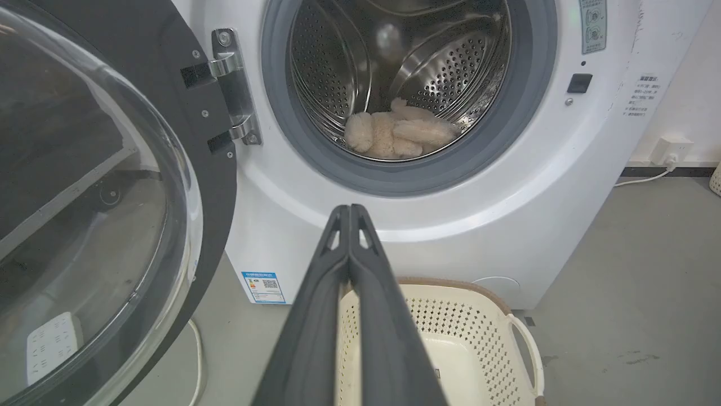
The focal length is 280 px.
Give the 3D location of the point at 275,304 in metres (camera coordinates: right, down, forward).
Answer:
(-0.191, 0.251, 0.632)

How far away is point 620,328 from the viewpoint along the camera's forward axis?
0.550 m

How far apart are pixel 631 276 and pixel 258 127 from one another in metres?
0.907

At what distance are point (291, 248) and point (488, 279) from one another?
1.203ft

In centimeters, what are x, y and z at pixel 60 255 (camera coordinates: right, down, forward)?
(-26.5, 5.3, 23.2)

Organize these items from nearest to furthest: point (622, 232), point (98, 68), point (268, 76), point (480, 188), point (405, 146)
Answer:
point (98, 68) < point (268, 76) < point (480, 188) < point (405, 146) < point (622, 232)

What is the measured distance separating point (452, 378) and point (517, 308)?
20.1 centimetres

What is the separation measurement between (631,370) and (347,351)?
1.773 ft

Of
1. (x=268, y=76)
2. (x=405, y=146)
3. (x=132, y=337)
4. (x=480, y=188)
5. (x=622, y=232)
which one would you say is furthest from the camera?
(x=622, y=232)

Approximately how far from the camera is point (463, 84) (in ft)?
2.153

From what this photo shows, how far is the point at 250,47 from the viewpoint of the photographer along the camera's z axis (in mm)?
315

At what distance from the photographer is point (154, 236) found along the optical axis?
28.2 centimetres

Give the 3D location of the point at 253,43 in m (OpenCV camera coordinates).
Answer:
(-0.121, -0.176, 0.312)

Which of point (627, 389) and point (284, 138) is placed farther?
point (627, 389)

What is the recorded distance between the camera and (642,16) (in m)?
0.253

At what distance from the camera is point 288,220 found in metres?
0.445

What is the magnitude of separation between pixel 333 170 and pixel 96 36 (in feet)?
0.917

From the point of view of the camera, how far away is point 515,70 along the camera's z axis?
0.338 metres

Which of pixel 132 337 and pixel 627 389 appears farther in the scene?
pixel 627 389

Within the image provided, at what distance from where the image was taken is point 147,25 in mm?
221

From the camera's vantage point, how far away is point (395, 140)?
515mm

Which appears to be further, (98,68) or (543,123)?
(543,123)

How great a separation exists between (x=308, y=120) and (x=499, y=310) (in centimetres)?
43.3
